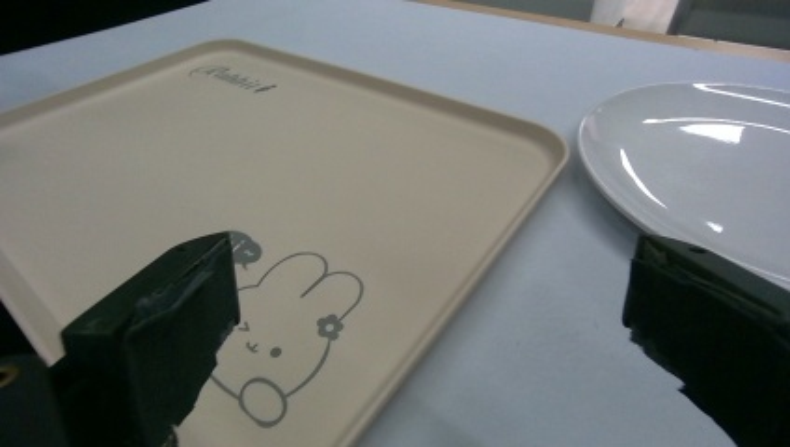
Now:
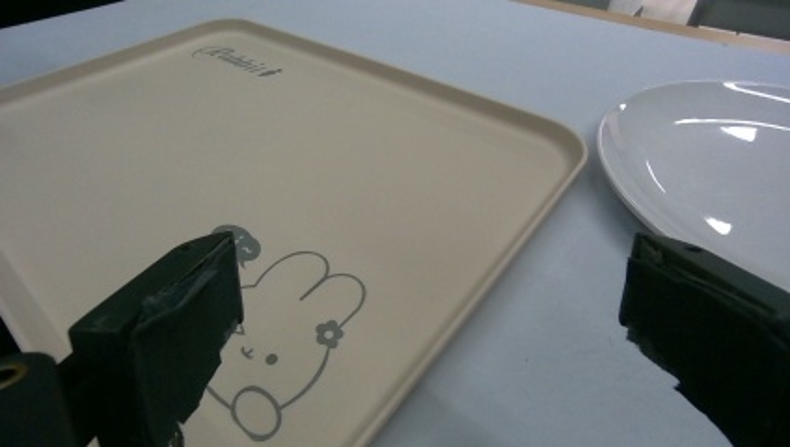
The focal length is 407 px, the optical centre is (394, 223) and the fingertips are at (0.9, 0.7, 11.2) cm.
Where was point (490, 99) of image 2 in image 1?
[476, 105]
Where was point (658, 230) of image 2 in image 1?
[646, 225]
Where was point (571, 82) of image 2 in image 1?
[552, 88]
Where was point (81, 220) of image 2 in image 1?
[84, 229]
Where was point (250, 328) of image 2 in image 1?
[254, 324]
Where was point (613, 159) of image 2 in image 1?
[594, 157]
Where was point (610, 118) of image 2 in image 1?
[588, 119]
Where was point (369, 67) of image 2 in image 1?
[360, 80]
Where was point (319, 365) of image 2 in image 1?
[321, 356]
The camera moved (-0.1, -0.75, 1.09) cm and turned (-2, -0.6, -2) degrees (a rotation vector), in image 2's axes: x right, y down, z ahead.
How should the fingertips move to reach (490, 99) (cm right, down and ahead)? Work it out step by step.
In image 1: (476, 105)
Lens distortion: small
Corrected for the turn = (476, 105) rotated by (2, 0.6, 2) degrees = (486, 92)
Disparity in y = 92 − 99 = -7 px, too small to triangulate
Depth by eye ≈ 27.4 cm
Right of the camera = (x − centre x) × depth / focal length = (490 − 394) × 27.4 / 407 = 6.5 cm
Down from the camera = (y − centre y) × depth / focal length = (99 − 223) × 27.4 / 407 = -8.3 cm
Offset = (right, down, depth) − fingertips = (6.5, -8.3, 27.4) − (0.9, 0.7, 11.2) = (5.6, -9.0, 16.2) cm
Between the fingers? no
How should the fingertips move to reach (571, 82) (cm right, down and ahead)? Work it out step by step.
In image 1: (552, 88)
Lens distortion: small
Corrected for the turn = (552, 88) rotated by (2, 0.6, 2) degrees = (564, 77)
Disparity in x = 564 − 571 = -7 px, too small to triangulate
Depth by eye ≈ 31.5 cm
Right of the camera = (x − centre x) × depth / focal length = (571 − 394) × 31.5 / 407 = 13.7 cm
Down from the camera = (y − centre y) × depth / focal length = (82 − 223) × 31.5 / 407 = -10.9 cm
Offset = (right, down, depth) − fingertips = (13.7, -10.9, 31.5) − (0.9, 0.7, 11.2) = (12.8, -11.6, 20.3) cm
Between the fingers? no
